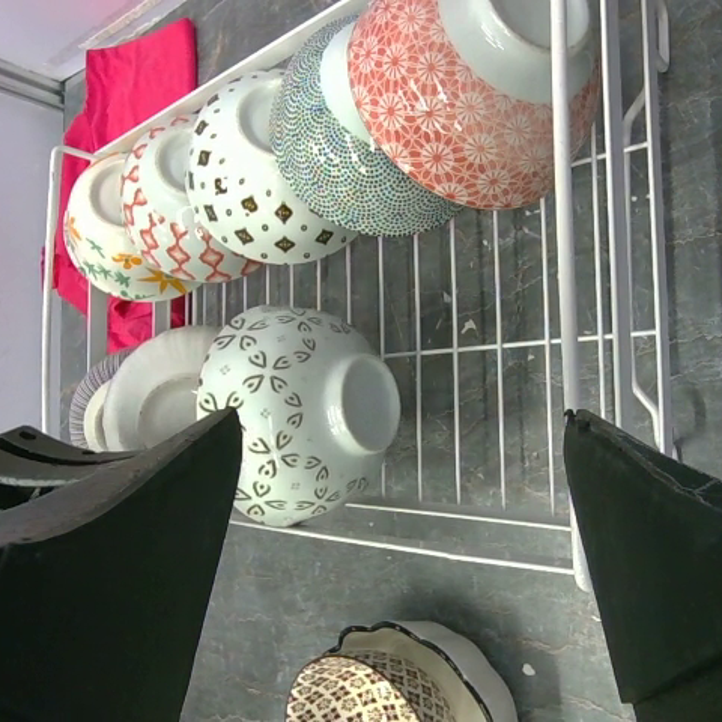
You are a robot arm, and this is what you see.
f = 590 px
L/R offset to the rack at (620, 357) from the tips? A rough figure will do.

Looks like 0.08 meters right.

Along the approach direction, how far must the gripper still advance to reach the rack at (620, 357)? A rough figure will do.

Approximately 0.05 meters.

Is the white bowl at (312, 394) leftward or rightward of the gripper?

Left.

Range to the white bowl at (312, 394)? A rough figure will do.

Depth: 0.28 meters.

